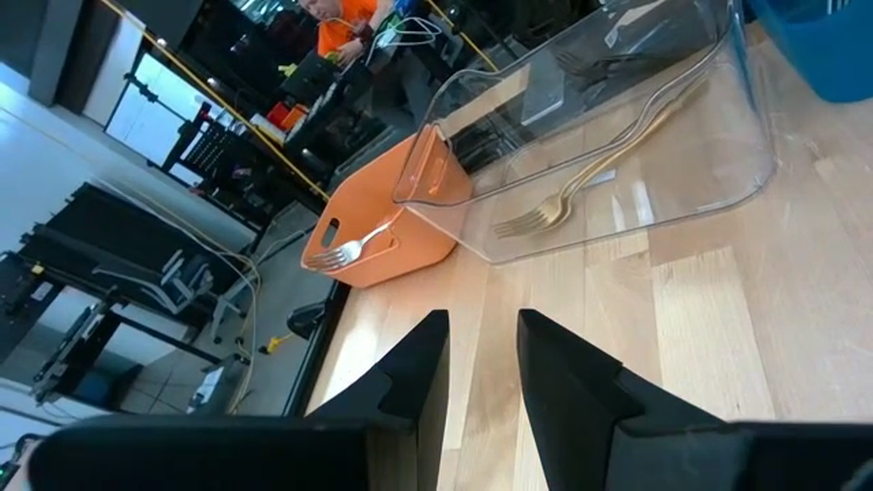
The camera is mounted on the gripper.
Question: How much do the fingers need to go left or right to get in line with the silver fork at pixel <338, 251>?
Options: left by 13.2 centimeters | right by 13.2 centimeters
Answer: left by 13.2 centimeters

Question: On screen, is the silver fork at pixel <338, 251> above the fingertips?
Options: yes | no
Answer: yes

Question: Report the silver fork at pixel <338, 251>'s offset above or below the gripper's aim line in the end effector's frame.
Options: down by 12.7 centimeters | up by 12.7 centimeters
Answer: down by 12.7 centimeters

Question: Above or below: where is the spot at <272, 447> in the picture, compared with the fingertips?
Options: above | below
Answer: below

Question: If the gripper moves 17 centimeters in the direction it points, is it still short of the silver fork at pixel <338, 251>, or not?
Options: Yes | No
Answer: Yes

